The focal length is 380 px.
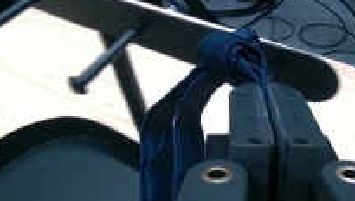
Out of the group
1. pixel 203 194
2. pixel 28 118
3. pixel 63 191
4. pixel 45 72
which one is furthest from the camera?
pixel 45 72

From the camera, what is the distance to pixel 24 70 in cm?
48.5

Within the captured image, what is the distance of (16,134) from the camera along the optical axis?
1.201 ft

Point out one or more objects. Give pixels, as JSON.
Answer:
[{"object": "dark blue fabric band", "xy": [233, 57]}]

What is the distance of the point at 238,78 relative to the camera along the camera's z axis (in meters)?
0.130

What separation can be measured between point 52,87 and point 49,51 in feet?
0.245

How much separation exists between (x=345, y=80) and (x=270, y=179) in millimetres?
339

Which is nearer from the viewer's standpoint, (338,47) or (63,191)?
(63,191)

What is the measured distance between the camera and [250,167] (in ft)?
0.258

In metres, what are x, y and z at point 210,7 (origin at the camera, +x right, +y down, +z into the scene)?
(0.153, -0.417, 1.692)

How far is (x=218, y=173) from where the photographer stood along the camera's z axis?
74 mm

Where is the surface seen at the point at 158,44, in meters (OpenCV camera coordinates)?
(-0.008, -0.026, 0.175)

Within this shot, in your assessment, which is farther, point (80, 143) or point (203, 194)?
point (80, 143)

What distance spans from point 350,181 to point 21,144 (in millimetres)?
357

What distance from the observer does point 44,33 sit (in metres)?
0.536

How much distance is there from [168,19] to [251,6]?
1.577 metres

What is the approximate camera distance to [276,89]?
4.12 inches

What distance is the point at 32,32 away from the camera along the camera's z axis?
0.545m
